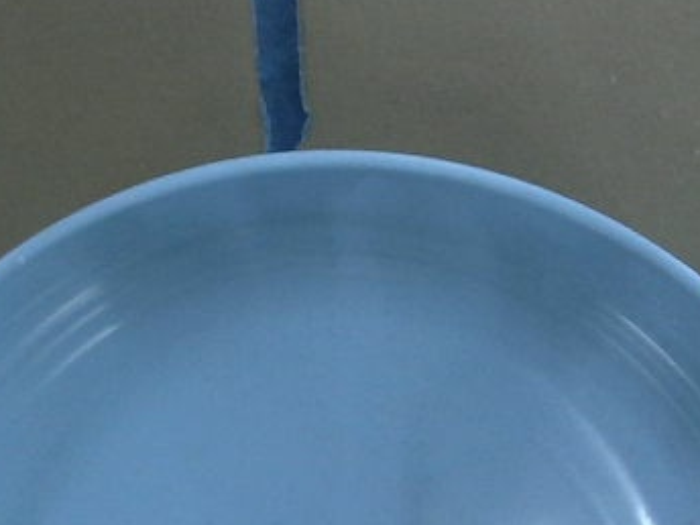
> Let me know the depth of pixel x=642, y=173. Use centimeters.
The camera is 19.0 centimeters from pixel x=642, y=173.
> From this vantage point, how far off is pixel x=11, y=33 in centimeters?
Looks like 18.3 centimeters.
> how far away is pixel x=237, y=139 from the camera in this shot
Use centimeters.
I'd estimate 18.6 centimeters.
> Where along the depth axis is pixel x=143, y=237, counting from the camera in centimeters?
The depth is 16.5 centimeters.
